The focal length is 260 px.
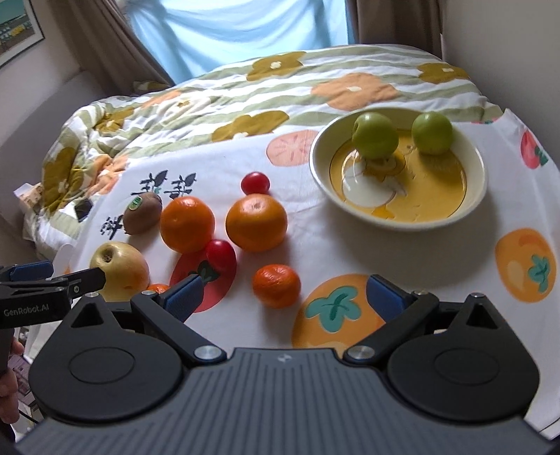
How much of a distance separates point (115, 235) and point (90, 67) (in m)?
1.711

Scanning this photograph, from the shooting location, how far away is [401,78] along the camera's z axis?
0.792 metres

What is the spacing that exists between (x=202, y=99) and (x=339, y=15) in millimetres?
972

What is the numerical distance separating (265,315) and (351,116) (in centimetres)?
26.0

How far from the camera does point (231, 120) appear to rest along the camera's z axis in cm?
84.3

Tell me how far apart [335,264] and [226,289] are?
0.105m

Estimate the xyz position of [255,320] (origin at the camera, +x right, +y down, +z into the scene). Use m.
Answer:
(-0.024, 0.092, 0.215)

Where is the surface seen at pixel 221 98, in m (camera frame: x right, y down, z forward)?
(-0.259, -0.489, 0.997)

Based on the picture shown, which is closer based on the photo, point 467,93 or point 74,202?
point 467,93

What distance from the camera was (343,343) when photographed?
0.185 meters

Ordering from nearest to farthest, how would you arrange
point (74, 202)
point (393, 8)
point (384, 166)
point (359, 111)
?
point (384, 166) → point (359, 111) → point (74, 202) → point (393, 8)

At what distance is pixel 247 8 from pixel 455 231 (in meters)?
1.600

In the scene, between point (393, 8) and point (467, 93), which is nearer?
point (467, 93)

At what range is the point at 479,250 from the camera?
198 millimetres

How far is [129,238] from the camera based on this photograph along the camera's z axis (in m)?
0.319

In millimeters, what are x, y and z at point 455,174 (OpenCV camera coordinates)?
(198, -46, 251)

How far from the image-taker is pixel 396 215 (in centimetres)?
24.1

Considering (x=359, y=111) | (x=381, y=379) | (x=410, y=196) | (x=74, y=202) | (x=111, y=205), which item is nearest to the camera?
(x=381, y=379)

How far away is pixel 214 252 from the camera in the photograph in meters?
0.243

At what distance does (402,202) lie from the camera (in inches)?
9.77

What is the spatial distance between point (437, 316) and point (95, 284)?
23.1cm

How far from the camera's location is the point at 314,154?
0.918 feet

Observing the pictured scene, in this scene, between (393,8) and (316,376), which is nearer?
(316,376)
